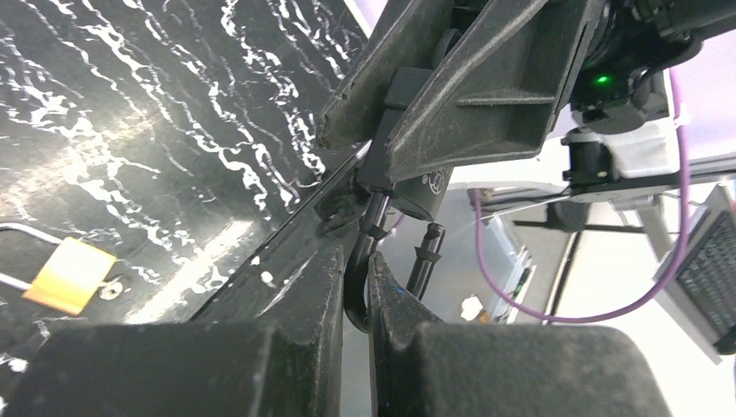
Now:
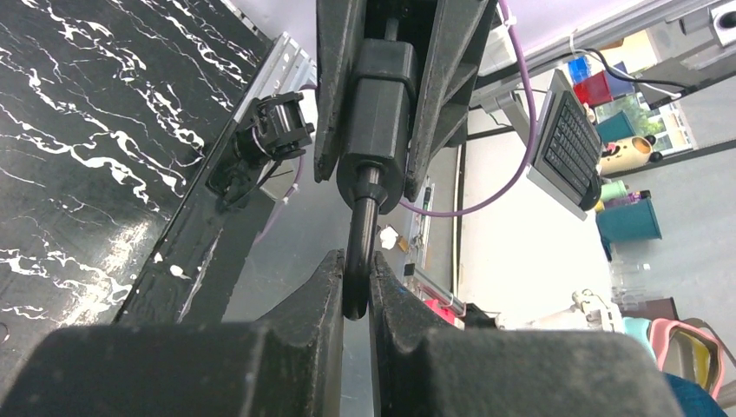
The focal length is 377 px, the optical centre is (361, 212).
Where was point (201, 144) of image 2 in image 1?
[322, 171]
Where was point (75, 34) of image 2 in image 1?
[254, 60]
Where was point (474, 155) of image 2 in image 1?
[588, 246]
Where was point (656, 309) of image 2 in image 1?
out of view
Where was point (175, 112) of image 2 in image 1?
[309, 138]
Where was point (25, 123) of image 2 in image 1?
[196, 123]
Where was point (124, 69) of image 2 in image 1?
[280, 94]
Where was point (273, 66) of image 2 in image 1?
hidden
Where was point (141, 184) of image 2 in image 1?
[263, 193]
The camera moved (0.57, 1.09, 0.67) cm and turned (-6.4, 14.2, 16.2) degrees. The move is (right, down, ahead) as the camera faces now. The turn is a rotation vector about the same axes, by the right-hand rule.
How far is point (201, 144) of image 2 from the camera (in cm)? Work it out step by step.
Same point in image 1: (322, 171)
Lens distortion: small
With the camera's turn undone = (322, 171) rotated by (6.4, -14.2, -16.2) degrees = (205, 152)
Disparity in y = 152 - 144 = 8 px, too small to triangulate
Depth ≈ 55.8 cm
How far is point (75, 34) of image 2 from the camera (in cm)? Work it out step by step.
Same point in image 1: (254, 60)
Lens distortion: small
With the camera's turn undone = (254, 60) rotated by (6.4, -14.2, -16.2) degrees = (80, 43)
Disparity in y = 43 - 34 = 9 px, too small to triangulate
Depth ≈ 45.9 cm
